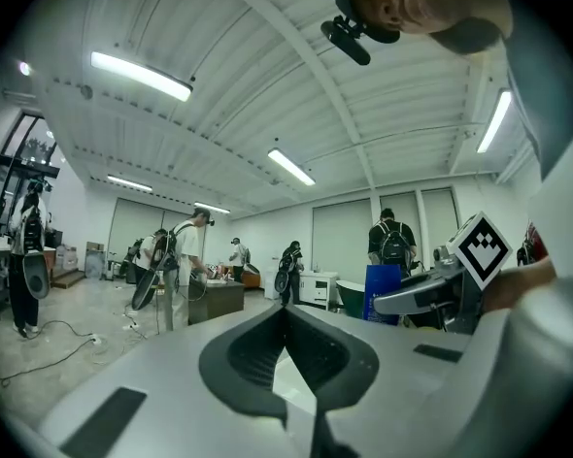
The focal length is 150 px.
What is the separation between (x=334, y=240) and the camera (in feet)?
12.234

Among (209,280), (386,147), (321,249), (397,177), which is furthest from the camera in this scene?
(321,249)

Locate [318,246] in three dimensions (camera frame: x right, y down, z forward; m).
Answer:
(0.865, 0.491, 3.959)

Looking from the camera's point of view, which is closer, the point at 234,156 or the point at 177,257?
the point at 177,257

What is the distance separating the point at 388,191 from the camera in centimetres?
302.4

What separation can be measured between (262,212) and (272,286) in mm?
2641

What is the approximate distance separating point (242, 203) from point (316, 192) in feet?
8.185

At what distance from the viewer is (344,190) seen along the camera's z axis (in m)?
3.505

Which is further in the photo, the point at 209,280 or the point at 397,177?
the point at 397,177

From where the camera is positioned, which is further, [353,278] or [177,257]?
[353,278]

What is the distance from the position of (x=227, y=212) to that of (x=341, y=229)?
12.440ft

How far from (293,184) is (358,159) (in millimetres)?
1661

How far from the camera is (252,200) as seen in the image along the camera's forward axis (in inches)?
187.11

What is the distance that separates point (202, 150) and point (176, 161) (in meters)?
1.113

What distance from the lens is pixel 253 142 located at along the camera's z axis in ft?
7.320

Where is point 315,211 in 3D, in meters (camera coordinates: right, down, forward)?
(0.835, -0.527, 4.238)

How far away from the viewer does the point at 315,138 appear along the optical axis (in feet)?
6.994

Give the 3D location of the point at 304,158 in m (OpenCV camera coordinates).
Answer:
(0.344, -1.345, 2.653)

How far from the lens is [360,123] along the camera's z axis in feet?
5.726

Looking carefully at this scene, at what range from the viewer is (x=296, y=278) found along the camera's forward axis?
3265 millimetres

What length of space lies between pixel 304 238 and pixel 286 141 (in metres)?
2.640

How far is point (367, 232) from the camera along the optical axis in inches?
128.79

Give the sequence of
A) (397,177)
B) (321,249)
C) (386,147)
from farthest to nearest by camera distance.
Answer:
(321,249)
(397,177)
(386,147)
